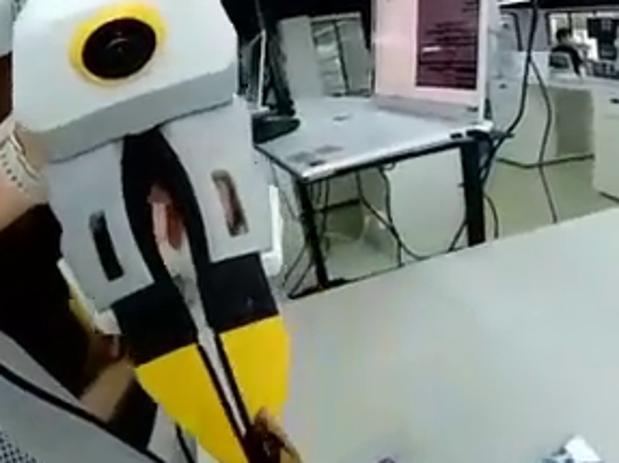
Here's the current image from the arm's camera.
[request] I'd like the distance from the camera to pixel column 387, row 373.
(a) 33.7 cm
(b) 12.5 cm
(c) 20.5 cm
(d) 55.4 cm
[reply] a
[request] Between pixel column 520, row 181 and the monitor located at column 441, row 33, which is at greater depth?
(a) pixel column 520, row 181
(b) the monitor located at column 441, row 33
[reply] a
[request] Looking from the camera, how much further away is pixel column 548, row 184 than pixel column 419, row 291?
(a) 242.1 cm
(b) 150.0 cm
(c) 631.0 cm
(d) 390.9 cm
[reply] a
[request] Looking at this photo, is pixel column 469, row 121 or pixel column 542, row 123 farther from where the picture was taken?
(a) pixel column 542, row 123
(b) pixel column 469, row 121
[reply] a
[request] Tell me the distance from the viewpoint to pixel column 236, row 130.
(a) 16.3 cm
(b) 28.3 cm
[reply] a
